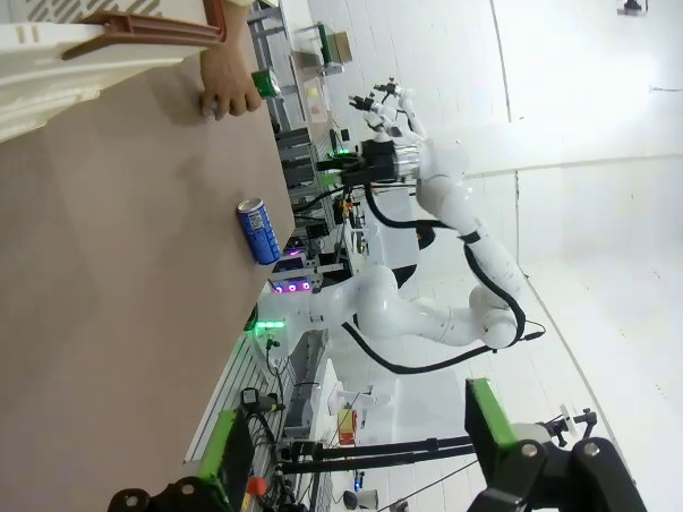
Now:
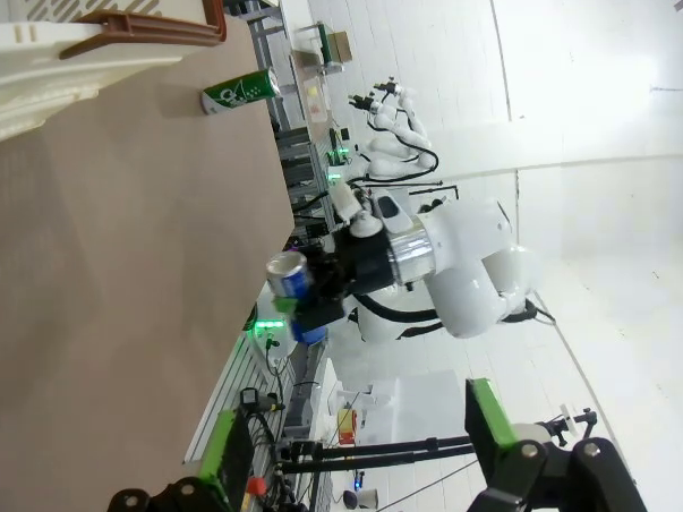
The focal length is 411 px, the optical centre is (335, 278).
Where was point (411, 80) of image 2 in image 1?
[411, 81]
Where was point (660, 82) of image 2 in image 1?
[660, 82]
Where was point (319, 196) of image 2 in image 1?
[320, 197]
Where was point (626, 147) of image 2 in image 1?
[626, 148]
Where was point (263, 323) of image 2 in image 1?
[263, 323]
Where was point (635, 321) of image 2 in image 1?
[635, 321]
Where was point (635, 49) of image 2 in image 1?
[635, 49]
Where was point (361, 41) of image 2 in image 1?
[361, 41]
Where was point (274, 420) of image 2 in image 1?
[274, 421]
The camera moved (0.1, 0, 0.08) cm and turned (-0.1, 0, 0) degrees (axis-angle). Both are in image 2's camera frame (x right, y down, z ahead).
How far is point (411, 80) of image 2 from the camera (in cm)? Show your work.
Same point in image 1: (411, 81)
Lens distortion: too large to triangulate
Depth ≈ 360.9 cm
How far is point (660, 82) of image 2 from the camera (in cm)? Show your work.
Same point in image 1: (660, 82)
Lens distortion: too large to triangulate
Depth ≈ 312.7 cm
